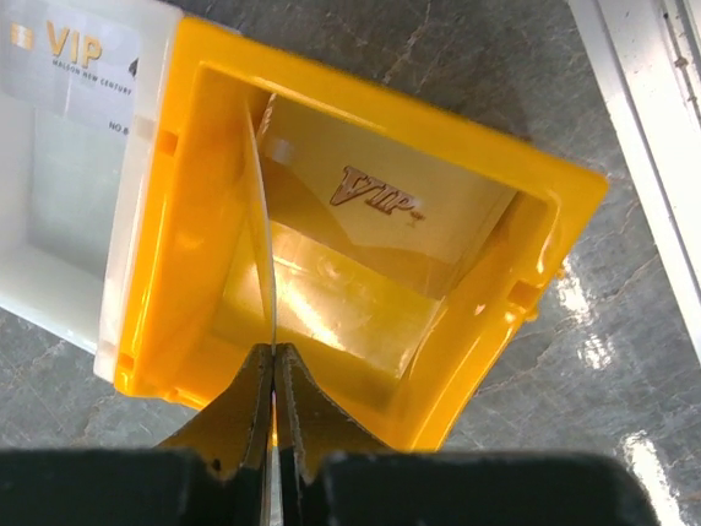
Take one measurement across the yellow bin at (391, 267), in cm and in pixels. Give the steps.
True span ≈ 11.8 cm
Edges: (147, 201), (512, 336)
Apparent span = √((512 − 147)² + (336 − 201)²) = 389 px
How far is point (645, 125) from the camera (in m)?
0.183
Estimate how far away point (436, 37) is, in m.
0.192
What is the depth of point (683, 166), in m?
0.184
